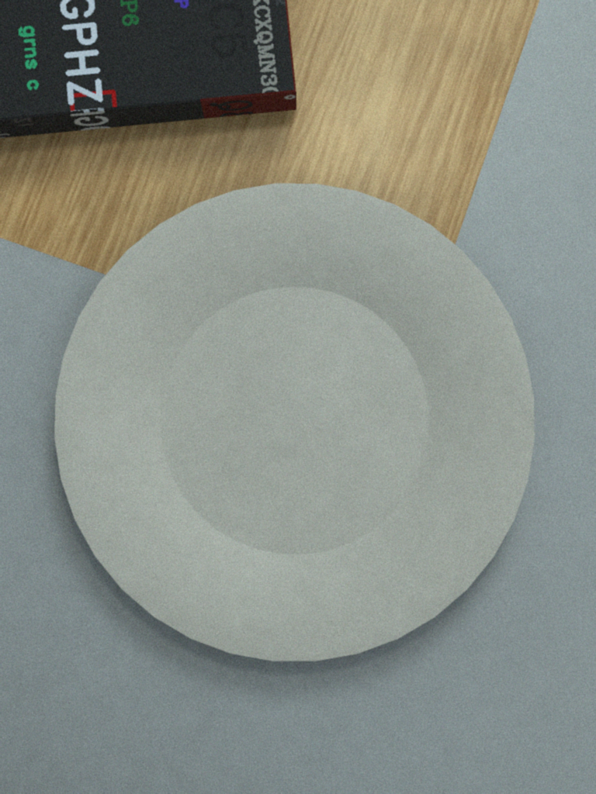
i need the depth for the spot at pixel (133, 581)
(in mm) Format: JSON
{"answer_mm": 477}
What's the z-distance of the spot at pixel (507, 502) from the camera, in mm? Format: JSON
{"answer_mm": 480}
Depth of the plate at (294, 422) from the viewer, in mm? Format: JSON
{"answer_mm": 493}
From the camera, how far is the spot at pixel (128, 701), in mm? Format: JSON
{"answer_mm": 486}
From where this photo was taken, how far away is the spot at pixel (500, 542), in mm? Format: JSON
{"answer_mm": 478}
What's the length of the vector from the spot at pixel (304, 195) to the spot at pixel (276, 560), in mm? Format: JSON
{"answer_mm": 161}
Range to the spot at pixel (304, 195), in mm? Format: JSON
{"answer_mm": 493}
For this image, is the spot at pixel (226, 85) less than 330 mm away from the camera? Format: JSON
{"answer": false}
